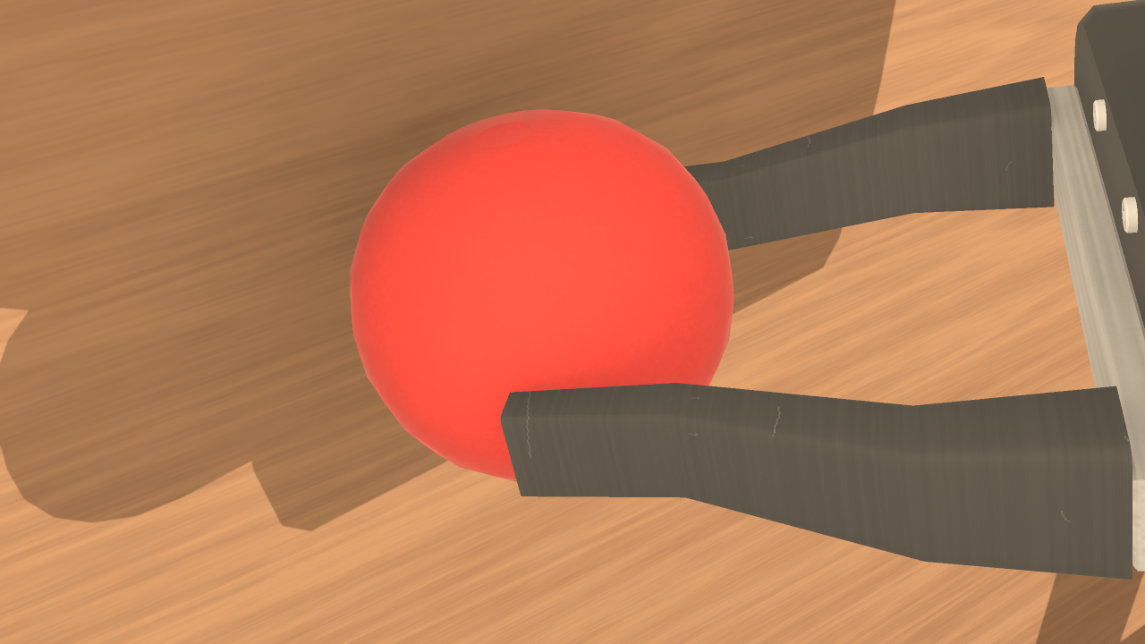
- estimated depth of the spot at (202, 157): 9.3in.
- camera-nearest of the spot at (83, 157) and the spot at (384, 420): The spot at (83, 157).
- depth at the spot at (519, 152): 8.7in.
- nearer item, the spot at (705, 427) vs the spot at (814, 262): The spot at (705, 427).
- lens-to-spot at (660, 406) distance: 7.9in.
